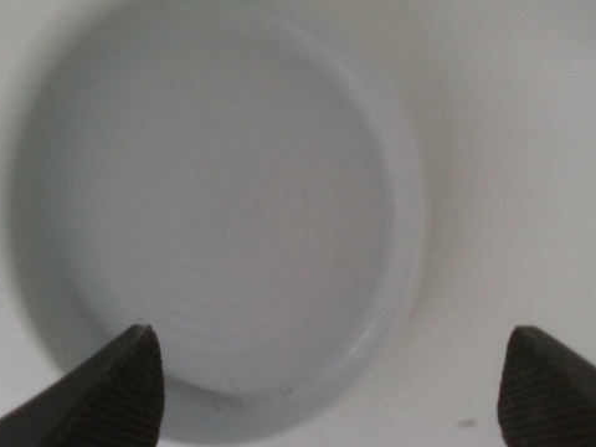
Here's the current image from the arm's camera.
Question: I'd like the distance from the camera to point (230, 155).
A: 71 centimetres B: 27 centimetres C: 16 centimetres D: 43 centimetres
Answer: B

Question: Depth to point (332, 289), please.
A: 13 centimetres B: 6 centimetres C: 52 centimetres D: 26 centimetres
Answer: D

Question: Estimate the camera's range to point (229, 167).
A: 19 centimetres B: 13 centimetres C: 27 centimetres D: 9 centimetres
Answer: C

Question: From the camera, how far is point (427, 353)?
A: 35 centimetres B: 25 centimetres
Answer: B

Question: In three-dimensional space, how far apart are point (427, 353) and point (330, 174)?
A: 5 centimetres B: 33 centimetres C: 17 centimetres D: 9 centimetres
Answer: D

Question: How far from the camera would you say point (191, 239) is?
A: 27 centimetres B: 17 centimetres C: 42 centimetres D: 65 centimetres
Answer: A

